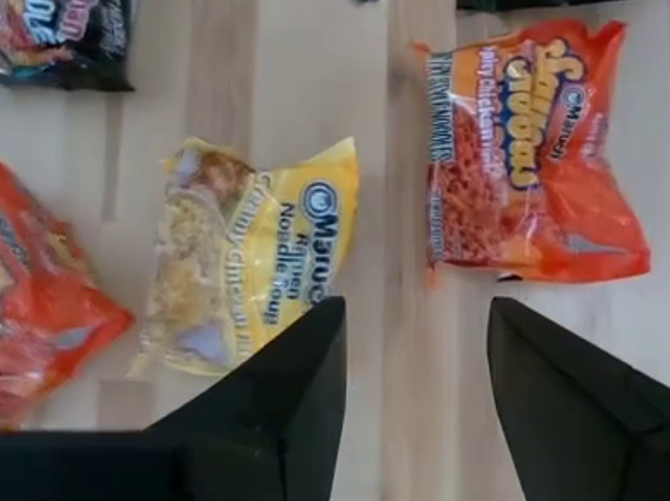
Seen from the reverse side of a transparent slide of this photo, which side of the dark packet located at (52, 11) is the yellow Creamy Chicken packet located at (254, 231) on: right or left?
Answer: left
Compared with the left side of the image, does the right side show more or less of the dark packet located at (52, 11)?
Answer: less
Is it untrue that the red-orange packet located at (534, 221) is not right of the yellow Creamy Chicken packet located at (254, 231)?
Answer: yes
